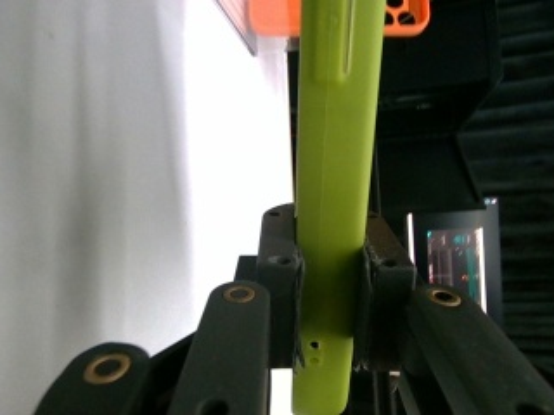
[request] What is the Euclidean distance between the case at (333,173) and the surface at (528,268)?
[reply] 186cm
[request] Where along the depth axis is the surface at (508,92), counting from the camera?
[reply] 157cm
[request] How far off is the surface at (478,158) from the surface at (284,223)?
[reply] 176cm
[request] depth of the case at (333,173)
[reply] 8cm
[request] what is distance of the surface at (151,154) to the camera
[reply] 18cm
